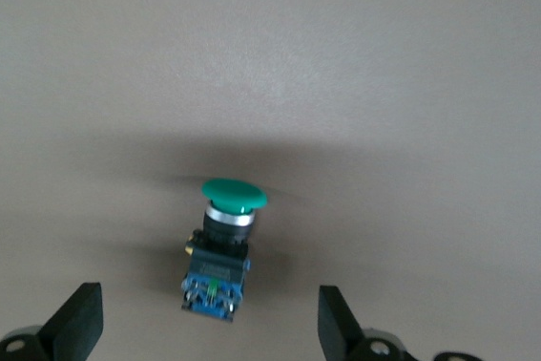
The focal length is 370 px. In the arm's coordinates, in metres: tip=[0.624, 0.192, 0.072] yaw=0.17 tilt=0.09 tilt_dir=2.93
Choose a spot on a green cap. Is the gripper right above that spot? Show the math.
Green cap: pixel (232, 196)
Spot straight below the gripper: (224, 260)
Gap right in the image ~ 0.004 m
Gap up in the image ~ 0.036 m
Image right, in the arm's axes = (cos(yaw), sin(yaw)) = (cos(0.17), sin(0.17)) = (0.986, 0.169)
Image up, in the arm's axes = (-sin(yaw), cos(yaw)) = (-0.169, 0.986)
Move = gap right * image right + gap up * image up = 0.004 * (0.986, 0.169) + 0.036 * (-0.169, 0.986) = (-0.002, 0.036) m
New position = tip + move = (0.624, 0.192) + (-0.002, 0.036) = (0.622, 0.228) m
Length of the move = sqrt((-0.002)**2 + 0.036**2) = 0.036 m
Lined up (within 0.02 m)? 0.036 >= 0.02, so no
